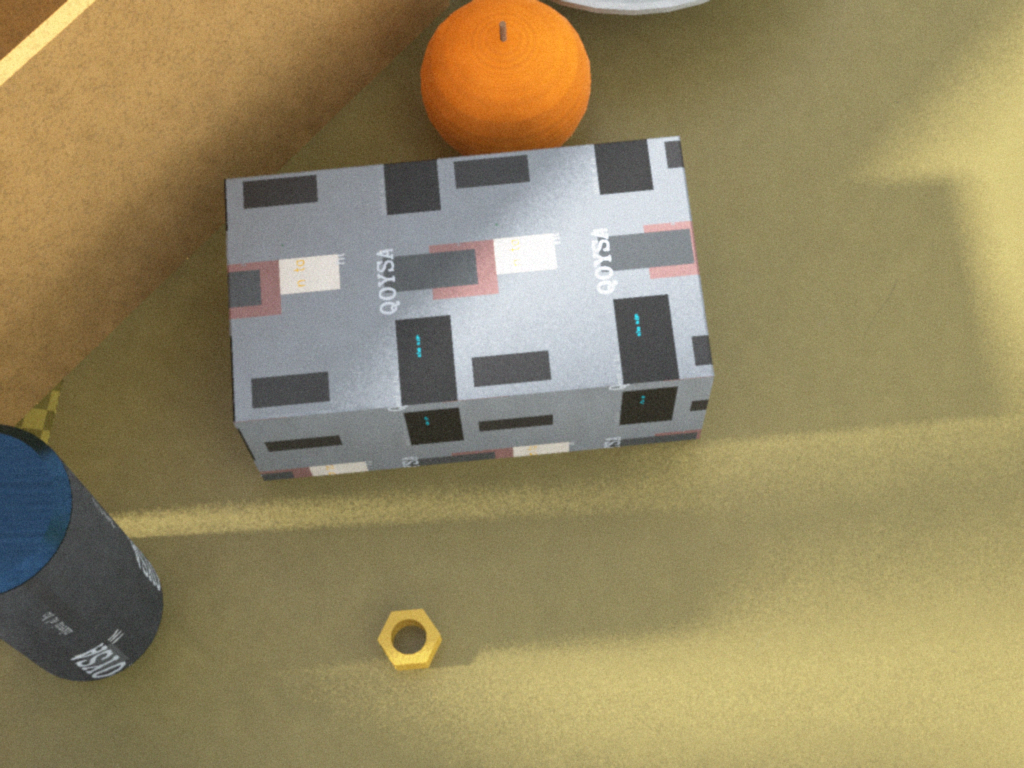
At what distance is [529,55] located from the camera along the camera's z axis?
0.638 meters

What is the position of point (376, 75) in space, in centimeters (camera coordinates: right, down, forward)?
(-5.5, -12.5, 70.4)

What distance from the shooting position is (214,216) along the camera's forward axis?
2.205ft

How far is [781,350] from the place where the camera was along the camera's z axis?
0.658 metres

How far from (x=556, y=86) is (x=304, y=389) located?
15.3 centimetres

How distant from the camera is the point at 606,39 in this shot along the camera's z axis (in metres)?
0.708

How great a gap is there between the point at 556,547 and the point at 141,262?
0.617 feet

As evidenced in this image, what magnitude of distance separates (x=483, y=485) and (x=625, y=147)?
0.134 m

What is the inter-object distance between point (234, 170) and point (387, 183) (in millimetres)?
80

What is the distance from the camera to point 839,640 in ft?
2.030

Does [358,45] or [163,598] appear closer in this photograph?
[163,598]

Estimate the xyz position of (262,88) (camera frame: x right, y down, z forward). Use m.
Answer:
(-0.091, -0.108, 0.636)

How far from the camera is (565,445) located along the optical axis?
638mm

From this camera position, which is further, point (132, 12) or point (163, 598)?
point (163, 598)

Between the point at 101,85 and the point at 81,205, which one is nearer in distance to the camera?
the point at 101,85

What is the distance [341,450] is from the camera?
0.620m

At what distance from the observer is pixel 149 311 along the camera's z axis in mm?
670
